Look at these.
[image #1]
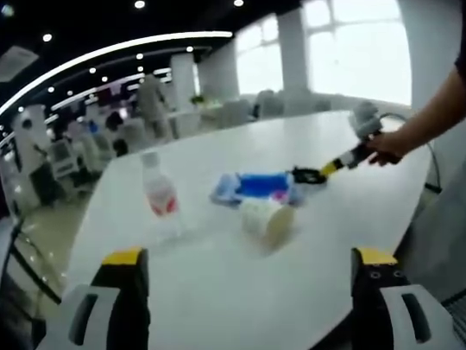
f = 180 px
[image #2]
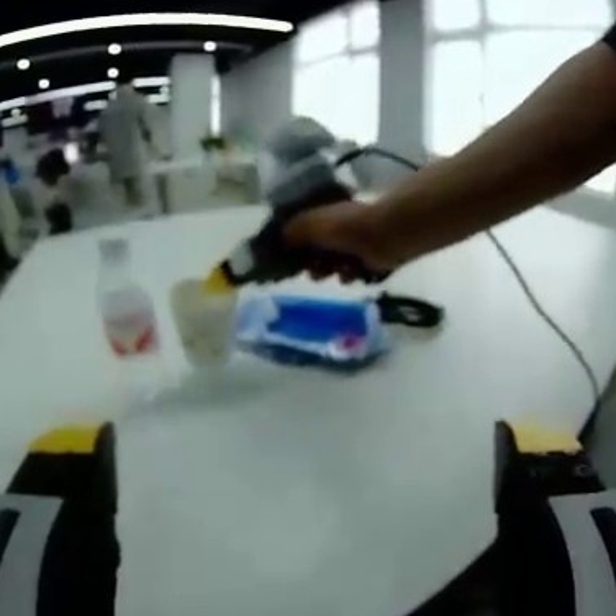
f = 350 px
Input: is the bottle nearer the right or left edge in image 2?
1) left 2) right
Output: 1)
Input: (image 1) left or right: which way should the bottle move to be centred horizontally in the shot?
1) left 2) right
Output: 2)
